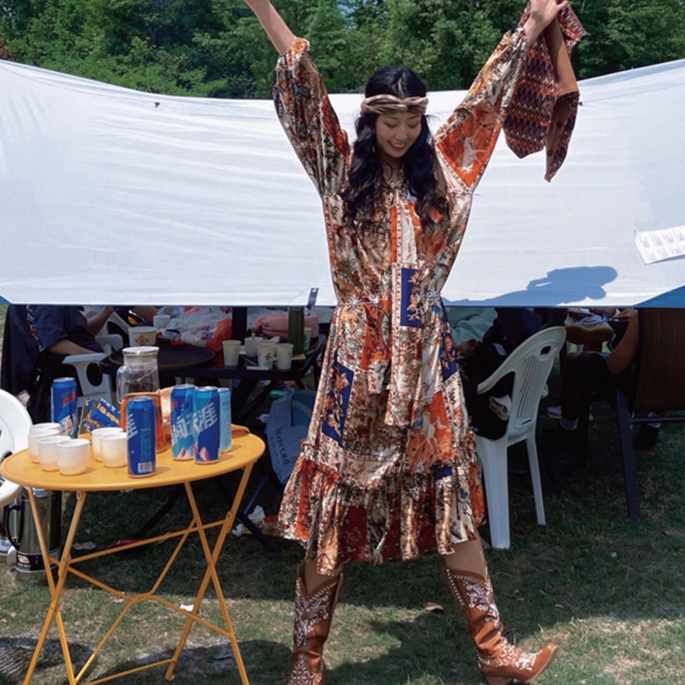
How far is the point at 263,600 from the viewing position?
3552 millimetres

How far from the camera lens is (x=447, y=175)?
2.71 m

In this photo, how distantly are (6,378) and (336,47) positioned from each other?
23.3 m

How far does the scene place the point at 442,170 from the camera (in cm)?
268

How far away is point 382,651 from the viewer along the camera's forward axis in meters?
3.15

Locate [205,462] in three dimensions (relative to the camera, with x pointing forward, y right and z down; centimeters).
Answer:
(245, -36, 32)

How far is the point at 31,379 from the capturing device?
4.24 meters

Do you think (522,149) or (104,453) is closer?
(104,453)

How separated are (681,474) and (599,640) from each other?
1.88 meters

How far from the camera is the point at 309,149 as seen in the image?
257cm

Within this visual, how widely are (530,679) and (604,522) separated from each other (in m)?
1.53

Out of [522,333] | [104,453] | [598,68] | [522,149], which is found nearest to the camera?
[104,453]

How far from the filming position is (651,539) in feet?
13.2

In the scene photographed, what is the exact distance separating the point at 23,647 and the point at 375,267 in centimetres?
184

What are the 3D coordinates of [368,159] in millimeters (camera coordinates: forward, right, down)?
(2552, 74, -521)

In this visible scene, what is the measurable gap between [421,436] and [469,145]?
91 centimetres

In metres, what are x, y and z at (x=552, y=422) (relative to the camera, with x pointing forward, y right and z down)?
(5.49, 1.27, 0.48)

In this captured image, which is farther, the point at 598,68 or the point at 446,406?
the point at 598,68

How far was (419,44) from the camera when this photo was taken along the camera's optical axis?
922 inches

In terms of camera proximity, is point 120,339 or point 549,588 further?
point 120,339

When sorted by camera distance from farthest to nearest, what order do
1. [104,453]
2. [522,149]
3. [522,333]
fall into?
[522,333] > [522,149] > [104,453]

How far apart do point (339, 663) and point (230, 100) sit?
11.0 ft

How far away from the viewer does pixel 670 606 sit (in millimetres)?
3415
